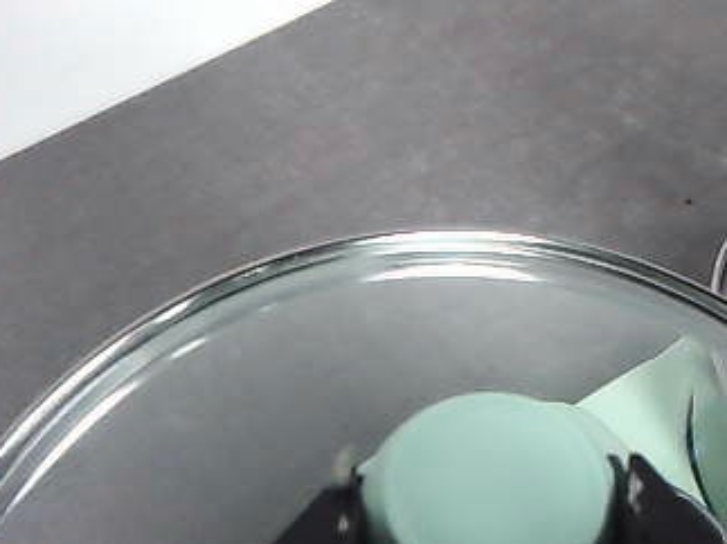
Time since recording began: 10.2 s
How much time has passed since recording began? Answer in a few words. 10.2 seconds
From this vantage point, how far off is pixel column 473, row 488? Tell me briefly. Somewhere near 10.8 cm.
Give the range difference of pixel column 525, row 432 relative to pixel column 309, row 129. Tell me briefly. About -51.6 cm.
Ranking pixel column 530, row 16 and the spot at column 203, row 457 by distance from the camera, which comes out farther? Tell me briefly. That's pixel column 530, row 16.
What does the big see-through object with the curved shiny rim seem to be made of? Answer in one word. Glass
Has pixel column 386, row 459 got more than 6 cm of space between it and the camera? yep
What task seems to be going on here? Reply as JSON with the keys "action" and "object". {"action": "holding", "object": "mint green rounded item"}
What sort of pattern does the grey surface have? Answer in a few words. Faint, cloudy mottling
